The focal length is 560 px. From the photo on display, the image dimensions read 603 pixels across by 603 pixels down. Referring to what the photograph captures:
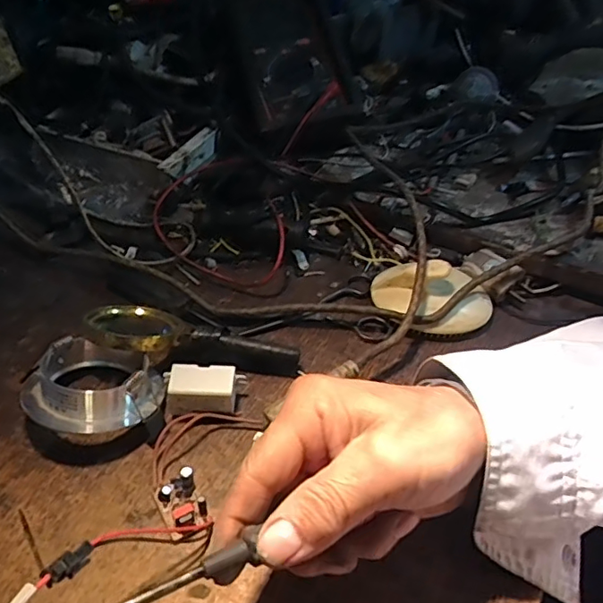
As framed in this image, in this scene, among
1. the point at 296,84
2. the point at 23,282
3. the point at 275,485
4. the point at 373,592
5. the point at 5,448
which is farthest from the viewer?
the point at 296,84

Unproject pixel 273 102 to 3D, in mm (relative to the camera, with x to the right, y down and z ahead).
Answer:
(-29, -203, 567)

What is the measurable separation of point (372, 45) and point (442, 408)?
0.608 m

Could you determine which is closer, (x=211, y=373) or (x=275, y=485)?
(x=275, y=485)

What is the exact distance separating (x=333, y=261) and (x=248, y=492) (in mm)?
282

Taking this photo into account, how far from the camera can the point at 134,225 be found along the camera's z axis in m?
0.508

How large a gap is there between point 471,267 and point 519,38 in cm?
38.1

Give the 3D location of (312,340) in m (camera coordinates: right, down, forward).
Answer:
(0.008, 0.029, 0.417)

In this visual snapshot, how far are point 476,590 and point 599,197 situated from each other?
1.193ft

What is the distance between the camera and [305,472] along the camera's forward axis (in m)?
0.256

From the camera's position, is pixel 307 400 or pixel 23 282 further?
pixel 23 282

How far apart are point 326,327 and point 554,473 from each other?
0.203m

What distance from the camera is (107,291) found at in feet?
1.450

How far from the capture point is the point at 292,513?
0.226m

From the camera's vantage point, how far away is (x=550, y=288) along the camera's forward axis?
1.540 ft

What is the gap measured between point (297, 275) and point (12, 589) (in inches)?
11.54

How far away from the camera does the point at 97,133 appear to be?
1.798 ft

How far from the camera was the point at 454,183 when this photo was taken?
0.535 meters

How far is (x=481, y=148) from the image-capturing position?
58.8 cm

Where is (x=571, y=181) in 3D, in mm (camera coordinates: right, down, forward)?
(269, -120, 555)

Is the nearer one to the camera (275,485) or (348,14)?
(275,485)

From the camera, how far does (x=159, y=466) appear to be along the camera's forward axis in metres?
0.329

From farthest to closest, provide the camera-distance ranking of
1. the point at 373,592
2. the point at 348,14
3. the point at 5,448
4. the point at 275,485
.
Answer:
1. the point at 348,14
2. the point at 5,448
3. the point at 373,592
4. the point at 275,485
